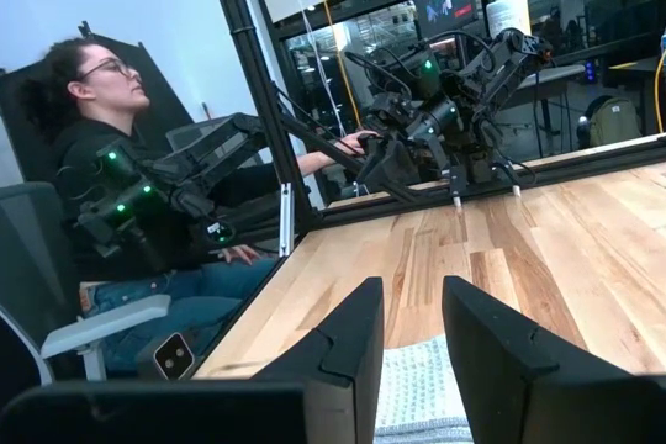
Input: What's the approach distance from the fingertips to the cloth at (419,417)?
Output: 13.0 cm along the approach axis.
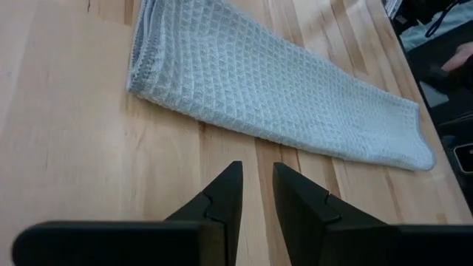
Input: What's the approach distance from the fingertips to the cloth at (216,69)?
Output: 7.8 cm along the approach axis.
